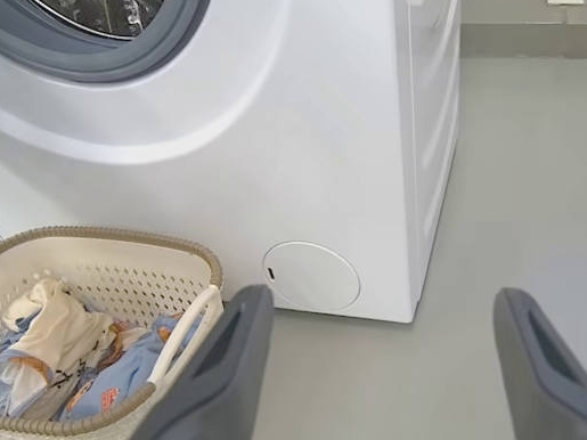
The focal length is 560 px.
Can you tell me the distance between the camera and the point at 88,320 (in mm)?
603

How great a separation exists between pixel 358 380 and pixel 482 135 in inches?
19.12

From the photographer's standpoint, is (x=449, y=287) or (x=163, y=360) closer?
(x=163, y=360)

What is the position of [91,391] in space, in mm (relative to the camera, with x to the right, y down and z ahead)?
(-176, 151, 526)

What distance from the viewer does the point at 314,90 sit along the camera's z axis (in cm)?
43.7

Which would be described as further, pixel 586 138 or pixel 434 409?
pixel 586 138

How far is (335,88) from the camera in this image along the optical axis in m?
0.43

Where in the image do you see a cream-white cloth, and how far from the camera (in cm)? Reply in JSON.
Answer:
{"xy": [58, 332], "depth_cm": 56.7}

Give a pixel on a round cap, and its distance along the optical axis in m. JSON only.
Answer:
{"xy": [311, 276], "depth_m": 0.576}

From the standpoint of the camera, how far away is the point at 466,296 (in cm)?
61.5

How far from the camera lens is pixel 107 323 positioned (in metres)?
0.64

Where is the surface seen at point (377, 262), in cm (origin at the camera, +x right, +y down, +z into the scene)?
(8.1, 4.0, 53.1)

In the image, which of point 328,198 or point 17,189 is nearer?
point 328,198

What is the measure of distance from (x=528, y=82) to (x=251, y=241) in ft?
2.23

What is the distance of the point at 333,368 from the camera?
57.9 centimetres

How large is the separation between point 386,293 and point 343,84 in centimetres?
22.5

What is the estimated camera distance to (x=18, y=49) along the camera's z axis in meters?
0.53

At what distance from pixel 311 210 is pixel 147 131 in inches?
6.82

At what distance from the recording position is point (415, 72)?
1.510ft
